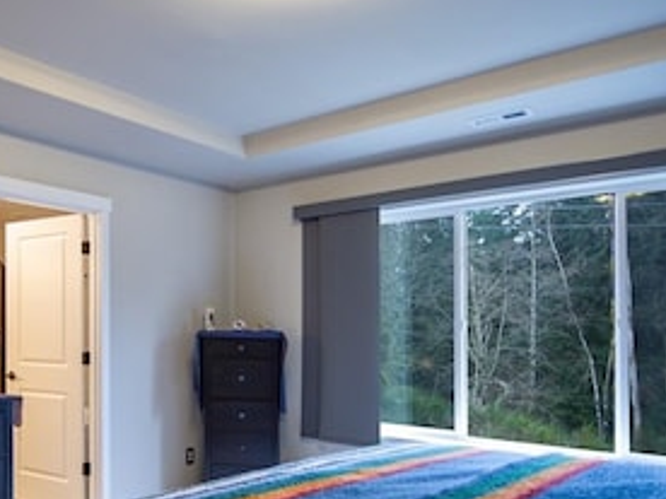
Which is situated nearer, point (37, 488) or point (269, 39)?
point (269, 39)

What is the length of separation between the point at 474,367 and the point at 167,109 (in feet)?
8.06

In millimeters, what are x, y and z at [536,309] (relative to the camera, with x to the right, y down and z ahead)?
(1118, 380, 4186)

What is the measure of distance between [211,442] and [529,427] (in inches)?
76.7

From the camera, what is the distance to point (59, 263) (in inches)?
158

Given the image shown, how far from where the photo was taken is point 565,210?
420 centimetres

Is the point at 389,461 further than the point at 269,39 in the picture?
No

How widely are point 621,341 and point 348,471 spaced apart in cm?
247

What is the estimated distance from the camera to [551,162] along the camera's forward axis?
4.08 meters

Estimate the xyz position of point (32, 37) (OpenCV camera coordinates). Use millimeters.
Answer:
(-1283, -914, 2632)

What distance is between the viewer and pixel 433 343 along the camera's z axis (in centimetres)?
446

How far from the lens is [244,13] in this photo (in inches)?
105

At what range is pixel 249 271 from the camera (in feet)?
16.2

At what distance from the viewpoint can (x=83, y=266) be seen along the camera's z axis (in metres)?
3.92

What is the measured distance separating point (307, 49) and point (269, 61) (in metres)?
0.20

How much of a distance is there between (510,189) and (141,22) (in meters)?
2.40

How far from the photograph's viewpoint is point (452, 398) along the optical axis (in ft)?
14.2

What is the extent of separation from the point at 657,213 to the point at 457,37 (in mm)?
1638

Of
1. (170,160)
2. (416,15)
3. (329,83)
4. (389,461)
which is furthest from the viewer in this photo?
(170,160)

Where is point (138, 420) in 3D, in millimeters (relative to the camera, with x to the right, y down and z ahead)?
(-1297, 1150, 4069)

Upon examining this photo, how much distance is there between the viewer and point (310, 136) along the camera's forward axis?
159 inches

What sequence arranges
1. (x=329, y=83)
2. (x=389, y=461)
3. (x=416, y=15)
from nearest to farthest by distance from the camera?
(x=389, y=461)
(x=416, y=15)
(x=329, y=83)
